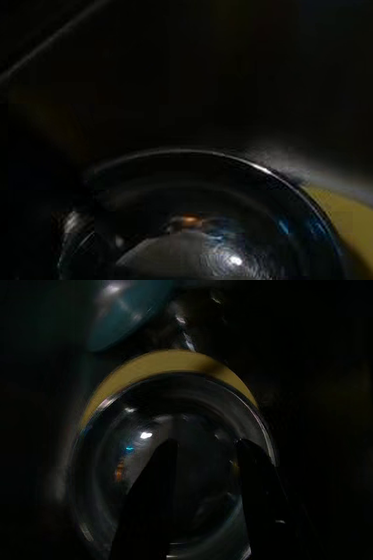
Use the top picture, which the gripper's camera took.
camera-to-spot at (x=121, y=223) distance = 28.7 centimetres.
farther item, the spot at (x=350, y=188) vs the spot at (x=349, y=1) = The spot at (x=350, y=188).
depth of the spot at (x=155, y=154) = 30.1 centimetres.
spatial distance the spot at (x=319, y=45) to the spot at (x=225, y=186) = 14.9 centimetres.
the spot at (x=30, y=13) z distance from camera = 28.1 centimetres.
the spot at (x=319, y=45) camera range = 38.6 centimetres.
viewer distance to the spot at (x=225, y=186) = 29.4 centimetres.
